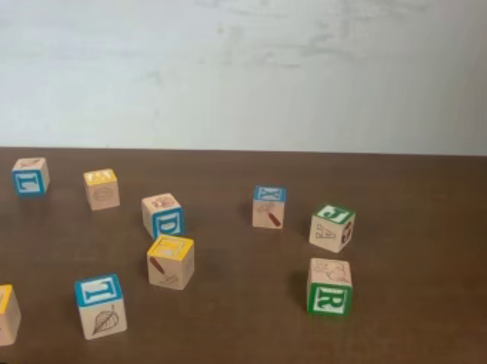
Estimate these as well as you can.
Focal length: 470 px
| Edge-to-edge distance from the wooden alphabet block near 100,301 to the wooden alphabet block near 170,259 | 3.5 centimeters |
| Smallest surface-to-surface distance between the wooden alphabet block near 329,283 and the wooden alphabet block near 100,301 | 13.5 centimeters |
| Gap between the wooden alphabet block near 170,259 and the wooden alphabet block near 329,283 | 9.4 centimeters |
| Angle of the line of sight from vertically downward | 63 deg |
